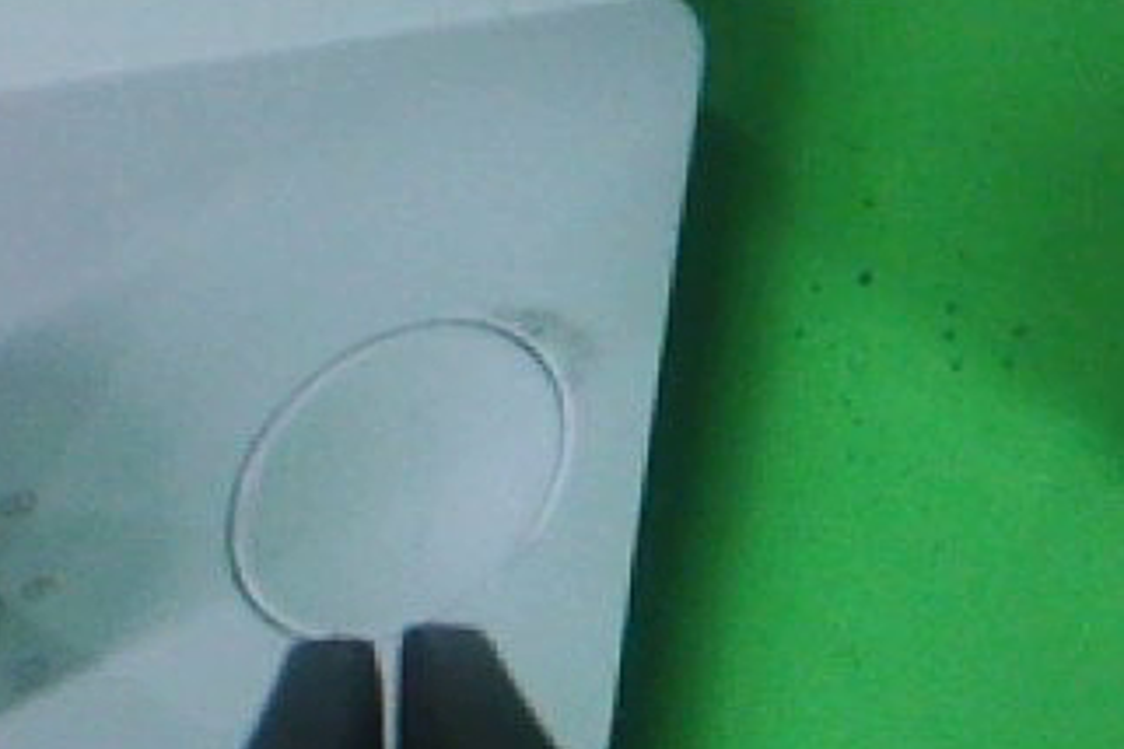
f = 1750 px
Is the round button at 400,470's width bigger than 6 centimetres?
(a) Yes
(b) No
(b) No
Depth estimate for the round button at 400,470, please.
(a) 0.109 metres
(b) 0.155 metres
(b) 0.155 metres
